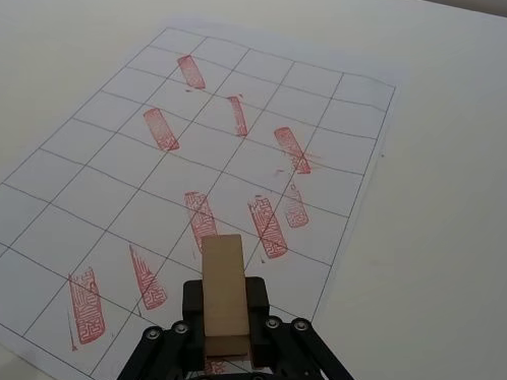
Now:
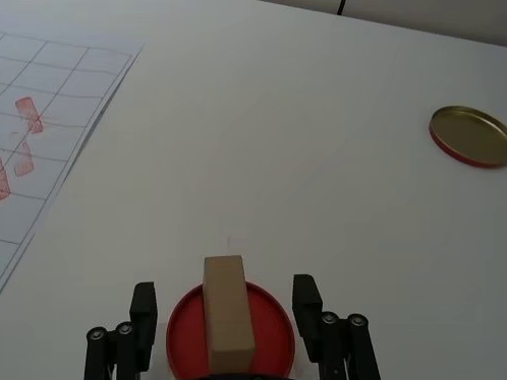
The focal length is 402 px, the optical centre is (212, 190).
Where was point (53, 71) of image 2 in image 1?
[310, 98]
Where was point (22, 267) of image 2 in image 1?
hidden
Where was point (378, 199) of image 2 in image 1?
out of view
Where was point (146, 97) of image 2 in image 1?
[425, 142]
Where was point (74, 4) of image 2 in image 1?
[317, 19]
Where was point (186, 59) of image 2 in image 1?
[465, 98]
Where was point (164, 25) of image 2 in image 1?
[427, 53]
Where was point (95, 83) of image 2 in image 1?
[360, 119]
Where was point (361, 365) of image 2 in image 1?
on the gripper
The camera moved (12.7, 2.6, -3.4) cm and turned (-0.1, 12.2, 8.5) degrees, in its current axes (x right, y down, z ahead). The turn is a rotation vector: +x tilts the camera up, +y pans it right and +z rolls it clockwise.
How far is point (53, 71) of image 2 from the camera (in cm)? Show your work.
Same point in image 1: (310, 98)
Lens distortion: small
With the camera's turn undone = (310, 98) rotated by (0.1, -12.2, -8.5) degrees = (209, 93)
Shift in x = 209 − 53 = 156 px
Pixels from centre = 209 − 212 = -3 px
Depth = (focal length × move right − pixels from centre × move ahead) ÷ shift = (402 × 12.7 − (-3) × (-3.4)) ÷ 156 = (5105.4 − 10.2) ÷ 156 = 5095.2 ÷ 156 = 32.7 cm
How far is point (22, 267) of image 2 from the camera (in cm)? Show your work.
Same point in image 1: hidden, so can't triangulate
Estimated depth ≈ 22.5 cm
